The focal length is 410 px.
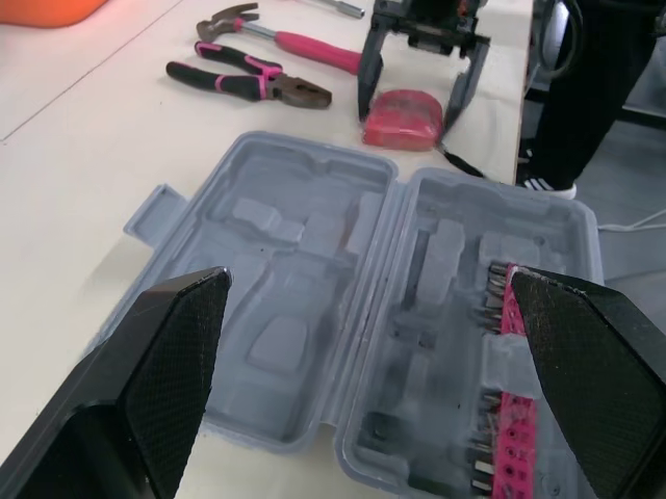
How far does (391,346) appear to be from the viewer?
0.711ft

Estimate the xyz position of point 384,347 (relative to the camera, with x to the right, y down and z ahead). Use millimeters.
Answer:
(26, 52, 215)

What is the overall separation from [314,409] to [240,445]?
0.132 feet

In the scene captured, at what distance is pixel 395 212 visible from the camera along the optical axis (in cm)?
25.7

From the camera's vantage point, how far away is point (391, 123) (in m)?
0.32

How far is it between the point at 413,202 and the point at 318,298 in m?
0.09

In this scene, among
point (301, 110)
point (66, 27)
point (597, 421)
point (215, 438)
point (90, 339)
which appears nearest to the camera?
point (597, 421)

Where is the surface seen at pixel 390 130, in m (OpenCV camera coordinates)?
(0.043, -0.090, 0.313)

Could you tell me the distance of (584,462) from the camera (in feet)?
0.24

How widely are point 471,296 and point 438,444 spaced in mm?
85

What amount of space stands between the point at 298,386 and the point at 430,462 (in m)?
0.07

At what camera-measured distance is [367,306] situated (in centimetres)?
21.7

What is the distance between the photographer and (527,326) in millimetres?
97

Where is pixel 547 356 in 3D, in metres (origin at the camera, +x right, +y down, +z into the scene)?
(0.046, 0.023, 0.087)

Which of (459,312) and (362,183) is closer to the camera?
(459,312)

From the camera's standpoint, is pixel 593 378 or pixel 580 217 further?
pixel 580 217

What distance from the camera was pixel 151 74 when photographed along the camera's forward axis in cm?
37.9

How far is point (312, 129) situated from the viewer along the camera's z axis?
33.5cm

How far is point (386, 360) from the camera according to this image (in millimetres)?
212

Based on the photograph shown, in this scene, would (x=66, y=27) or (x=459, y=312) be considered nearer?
(x=459, y=312)

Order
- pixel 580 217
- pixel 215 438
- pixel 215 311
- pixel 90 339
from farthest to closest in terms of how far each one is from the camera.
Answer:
pixel 580 217 → pixel 90 339 → pixel 215 438 → pixel 215 311

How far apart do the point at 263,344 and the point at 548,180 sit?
1176 mm

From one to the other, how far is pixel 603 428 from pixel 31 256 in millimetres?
302
